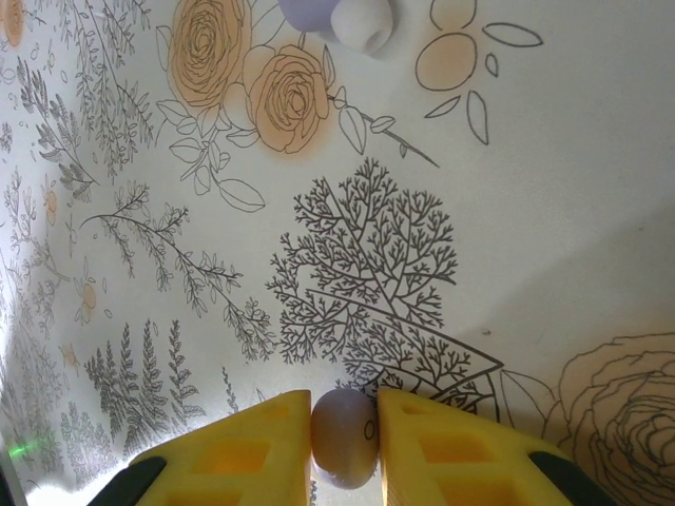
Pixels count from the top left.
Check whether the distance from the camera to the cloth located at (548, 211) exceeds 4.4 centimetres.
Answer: yes
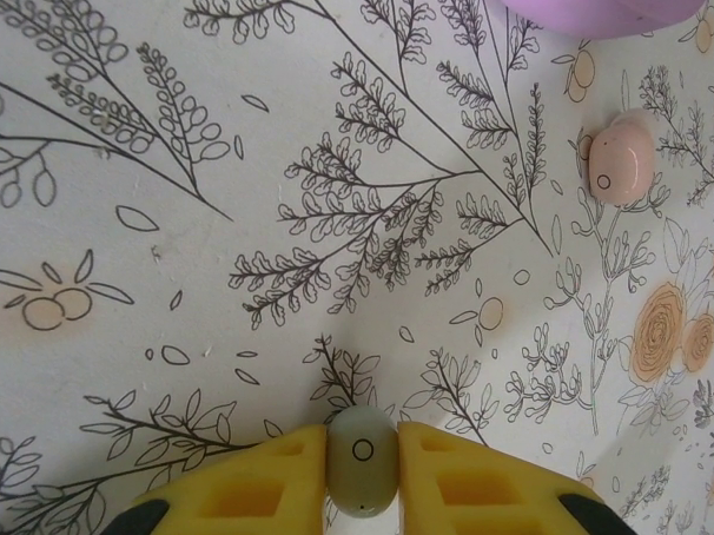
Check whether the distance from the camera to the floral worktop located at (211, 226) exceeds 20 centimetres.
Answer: no
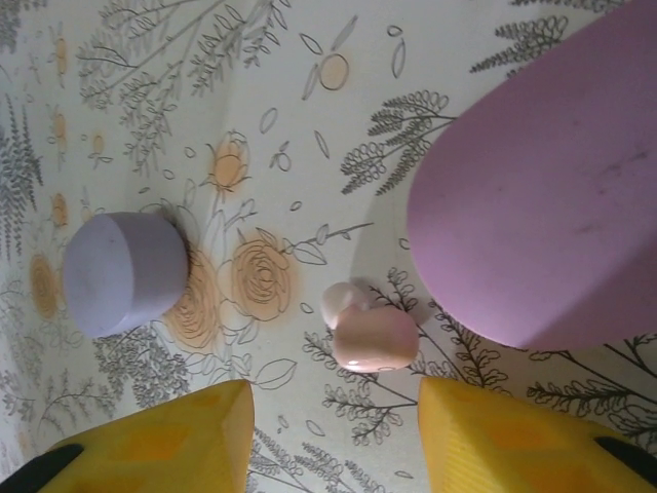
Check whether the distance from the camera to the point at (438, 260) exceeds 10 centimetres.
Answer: no
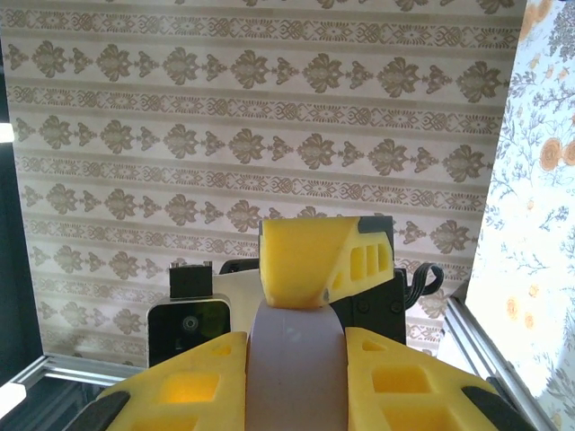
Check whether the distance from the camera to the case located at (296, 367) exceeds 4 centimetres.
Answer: yes
